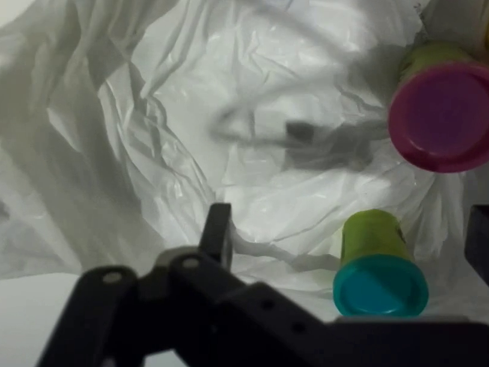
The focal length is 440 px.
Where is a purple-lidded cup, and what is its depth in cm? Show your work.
Position in the image: (454, 104)
Endpoints: (453, 62), (453, 172)
Size in the image = 172 - 62 = 110 px
True size ~ 4.8 cm
Distance = focal length * true size / size in the image = 440 * 4.8 / 110 = 19.2 cm
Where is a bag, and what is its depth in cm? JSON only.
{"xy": [182, 88], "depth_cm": 24.1}
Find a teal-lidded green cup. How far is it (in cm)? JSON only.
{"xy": [379, 281], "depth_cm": 23.2}
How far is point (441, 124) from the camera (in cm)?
19.0
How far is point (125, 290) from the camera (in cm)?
10.2
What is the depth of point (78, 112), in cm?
21.2
